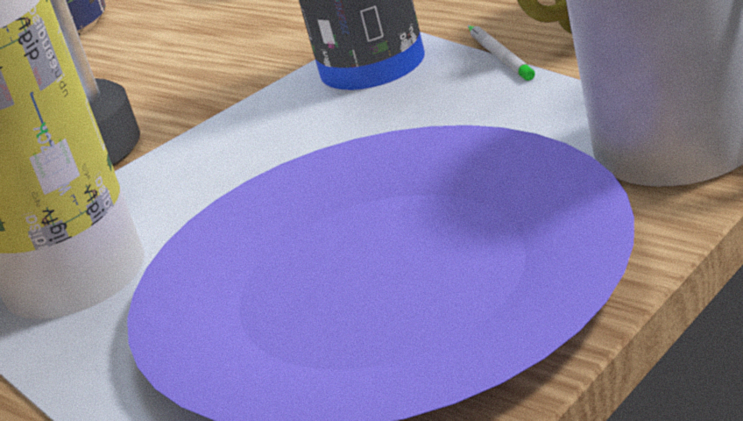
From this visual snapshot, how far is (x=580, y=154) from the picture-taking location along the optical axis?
69.0 centimetres

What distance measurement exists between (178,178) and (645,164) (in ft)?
0.883

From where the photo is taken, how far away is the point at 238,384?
602 millimetres

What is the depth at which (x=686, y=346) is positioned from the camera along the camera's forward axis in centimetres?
181.2

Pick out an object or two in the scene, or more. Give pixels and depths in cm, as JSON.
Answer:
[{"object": "pen", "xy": [502, 53], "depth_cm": 82.1}]

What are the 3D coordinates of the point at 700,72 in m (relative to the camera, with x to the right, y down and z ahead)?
(0.149, -0.063, 0.644)

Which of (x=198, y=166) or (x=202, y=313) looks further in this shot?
(x=198, y=166)

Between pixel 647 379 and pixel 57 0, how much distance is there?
3.790ft

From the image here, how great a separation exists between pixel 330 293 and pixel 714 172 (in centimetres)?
19.0

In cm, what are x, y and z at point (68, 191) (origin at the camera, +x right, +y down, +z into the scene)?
(-14.4, -0.9, 67.6)

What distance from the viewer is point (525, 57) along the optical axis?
32.68 inches

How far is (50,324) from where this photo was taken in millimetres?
700

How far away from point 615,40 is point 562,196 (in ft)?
0.254

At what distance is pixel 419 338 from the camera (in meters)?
0.613

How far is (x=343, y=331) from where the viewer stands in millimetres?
630

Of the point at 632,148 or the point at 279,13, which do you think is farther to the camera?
the point at 279,13

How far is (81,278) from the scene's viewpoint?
0.696m

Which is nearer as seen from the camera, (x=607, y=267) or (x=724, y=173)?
(x=607, y=267)
